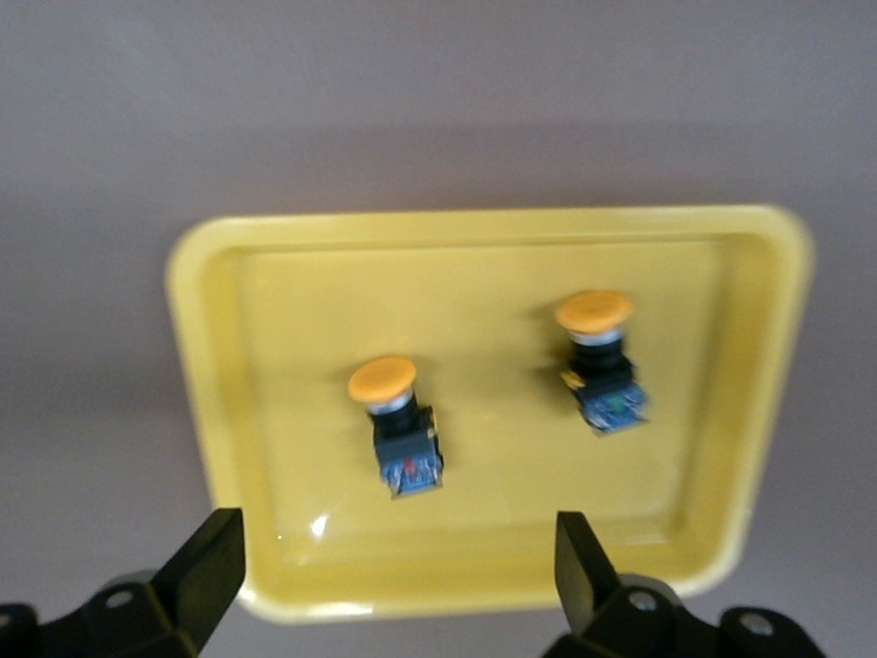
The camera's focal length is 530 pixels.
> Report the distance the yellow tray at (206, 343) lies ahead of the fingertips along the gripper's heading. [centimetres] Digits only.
12.8
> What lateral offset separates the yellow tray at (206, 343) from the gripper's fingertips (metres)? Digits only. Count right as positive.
-0.115
